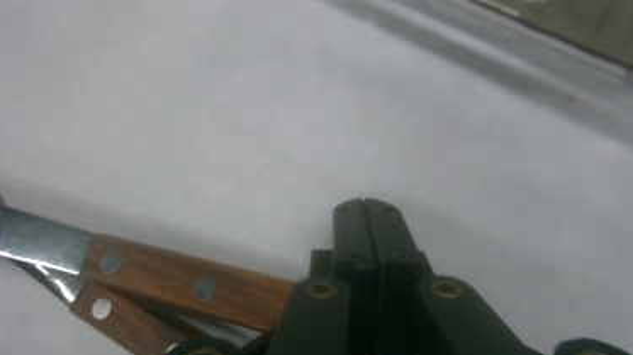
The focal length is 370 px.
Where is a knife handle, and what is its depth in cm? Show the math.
Pixel: (204, 287)
Edges: (179, 309), (191, 258)
Size in pixels = sqrt((191 - 179)^2 + (309 - 258)^2) = 52 px
Real size ≈ 1.2 cm
Depth = focal length * real size / size in pixels = 370 * 1.2 / 52 = 8.5 cm
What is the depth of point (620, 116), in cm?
11.5
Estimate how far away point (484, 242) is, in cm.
11.0
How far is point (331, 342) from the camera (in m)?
0.06
